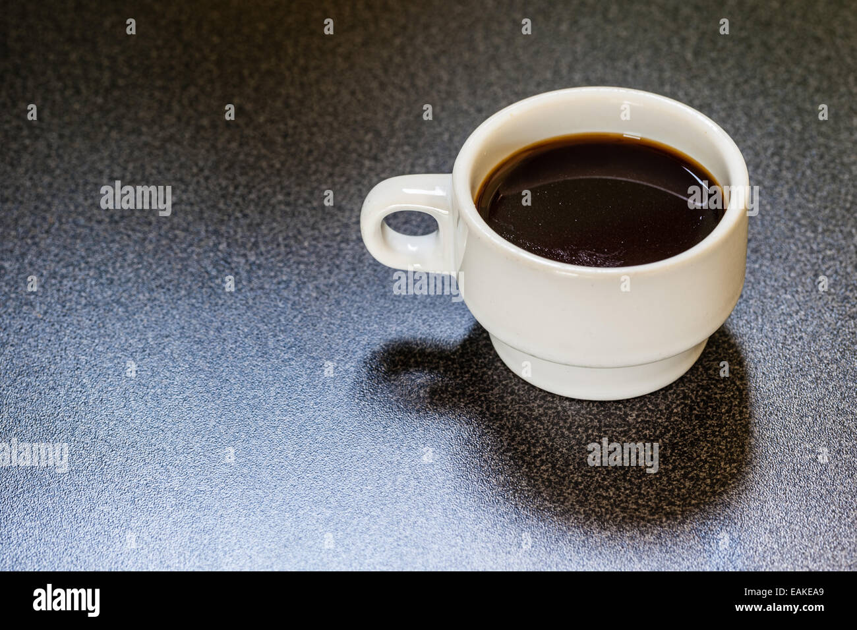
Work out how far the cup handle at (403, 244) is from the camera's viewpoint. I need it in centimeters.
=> approx. 44.1 centimeters
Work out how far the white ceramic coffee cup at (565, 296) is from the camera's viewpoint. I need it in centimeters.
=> approx. 39.4 centimeters
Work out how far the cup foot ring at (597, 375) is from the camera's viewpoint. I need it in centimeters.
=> approx. 42.5 centimeters
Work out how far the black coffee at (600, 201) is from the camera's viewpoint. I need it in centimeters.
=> approx. 43.0 centimeters
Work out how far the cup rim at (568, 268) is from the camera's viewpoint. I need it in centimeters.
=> approx. 38.9 centimeters
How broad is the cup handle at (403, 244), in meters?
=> approx. 0.026 meters
